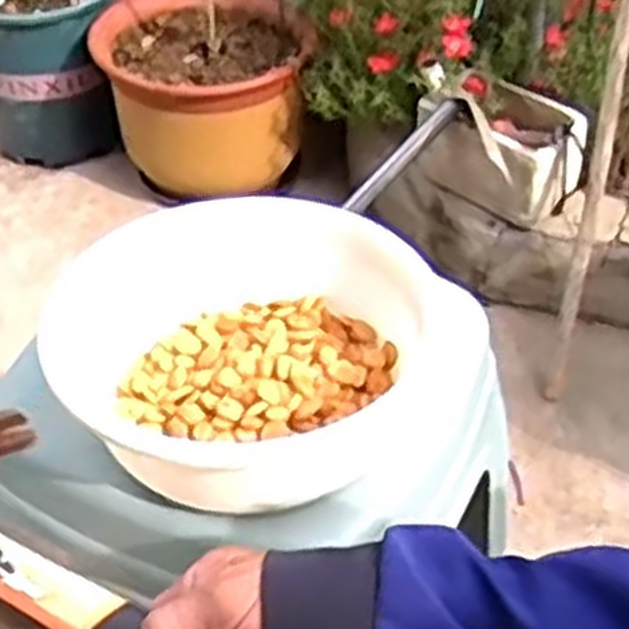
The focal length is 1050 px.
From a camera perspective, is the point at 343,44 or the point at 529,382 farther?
the point at 343,44

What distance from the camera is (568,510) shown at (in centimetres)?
107.0

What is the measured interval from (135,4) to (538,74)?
0.61 m

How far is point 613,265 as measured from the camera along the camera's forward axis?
1.29 m

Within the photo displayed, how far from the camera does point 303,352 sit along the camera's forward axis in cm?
62.0

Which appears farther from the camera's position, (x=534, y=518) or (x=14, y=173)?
(x=14, y=173)

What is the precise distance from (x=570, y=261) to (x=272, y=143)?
0.42 meters

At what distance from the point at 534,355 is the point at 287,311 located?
616mm

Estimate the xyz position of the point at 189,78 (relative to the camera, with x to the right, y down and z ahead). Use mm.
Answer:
(-159, -304, 1396)

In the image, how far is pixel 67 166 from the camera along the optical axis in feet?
5.43

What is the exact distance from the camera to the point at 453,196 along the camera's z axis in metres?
1.28

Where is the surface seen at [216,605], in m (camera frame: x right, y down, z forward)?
(-0.039, 0.115, 0.413)

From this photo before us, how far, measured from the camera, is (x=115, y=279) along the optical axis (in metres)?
0.66

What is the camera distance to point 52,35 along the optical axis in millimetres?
1519

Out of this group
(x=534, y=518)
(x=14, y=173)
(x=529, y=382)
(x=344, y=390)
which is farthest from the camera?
(x=14, y=173)

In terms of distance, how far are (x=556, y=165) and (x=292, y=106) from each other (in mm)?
346

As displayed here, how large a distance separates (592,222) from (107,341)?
0.80 meters

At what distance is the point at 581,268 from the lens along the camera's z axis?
128.3cm

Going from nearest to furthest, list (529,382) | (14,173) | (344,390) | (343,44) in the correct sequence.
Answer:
(344,390), (529,382), (343,44), (14,173)

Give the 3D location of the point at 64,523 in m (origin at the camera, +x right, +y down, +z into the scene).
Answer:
(-0.146, 0.124, 0.628)

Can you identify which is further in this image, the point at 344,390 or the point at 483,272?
the point at 483,272

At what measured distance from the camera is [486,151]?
1.25 metres

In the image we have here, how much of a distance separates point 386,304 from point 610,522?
544 mm
